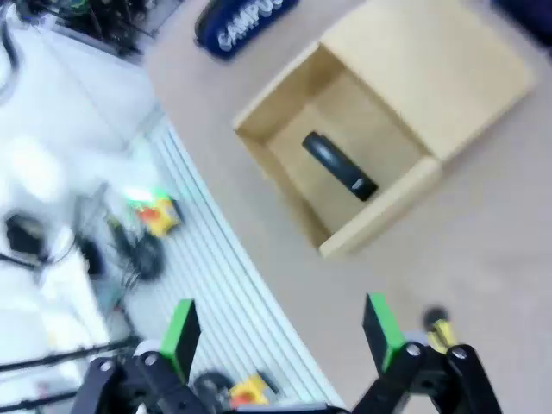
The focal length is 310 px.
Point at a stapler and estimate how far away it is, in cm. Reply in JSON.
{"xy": [339, 166], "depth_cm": 41.4}
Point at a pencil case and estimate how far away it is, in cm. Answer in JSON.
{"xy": [246, 22], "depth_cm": 51.2}
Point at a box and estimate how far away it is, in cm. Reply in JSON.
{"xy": [386, 208], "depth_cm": 34.3}
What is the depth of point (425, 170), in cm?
31.9
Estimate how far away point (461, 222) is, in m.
0.368
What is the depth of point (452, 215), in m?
0.375
